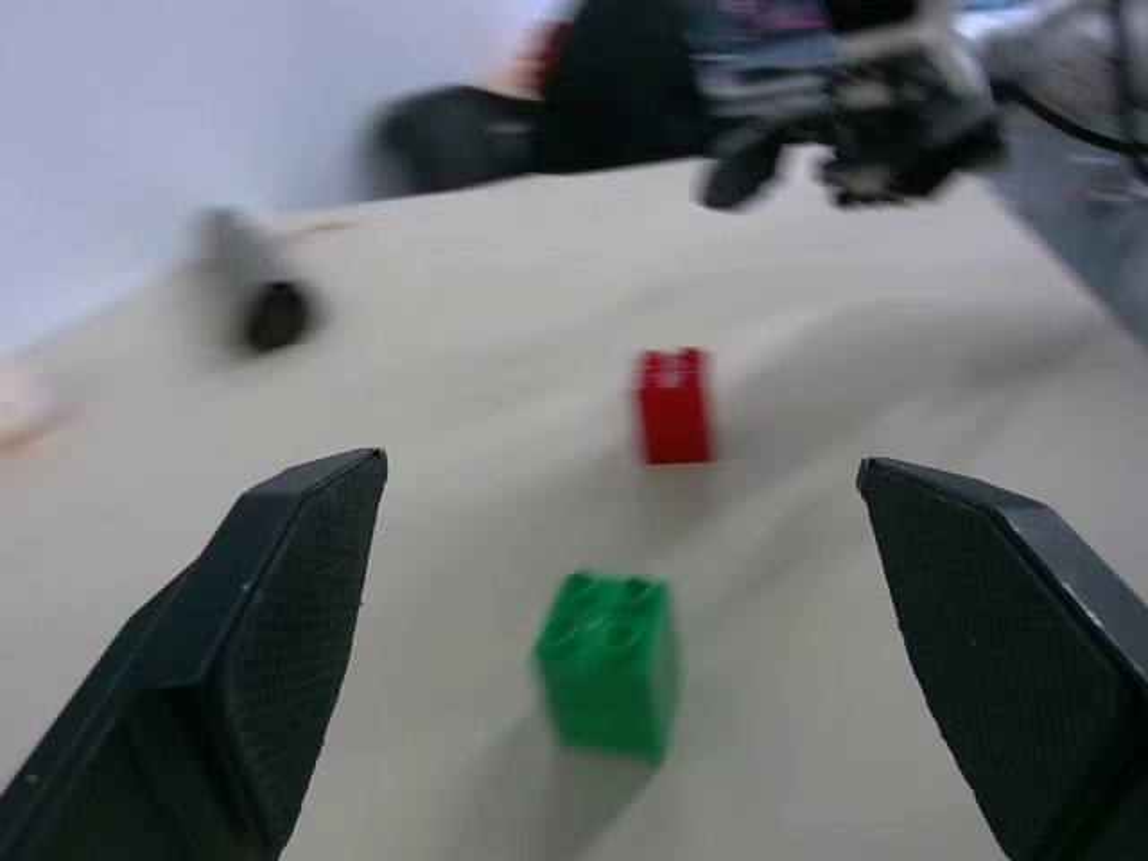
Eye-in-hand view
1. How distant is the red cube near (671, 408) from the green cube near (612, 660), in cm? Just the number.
14.5
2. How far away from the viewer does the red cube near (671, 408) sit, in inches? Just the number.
12.0
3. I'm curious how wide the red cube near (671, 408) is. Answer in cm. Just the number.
3.0
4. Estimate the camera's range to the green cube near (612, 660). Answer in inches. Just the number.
7.2
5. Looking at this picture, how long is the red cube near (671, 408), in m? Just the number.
0.052
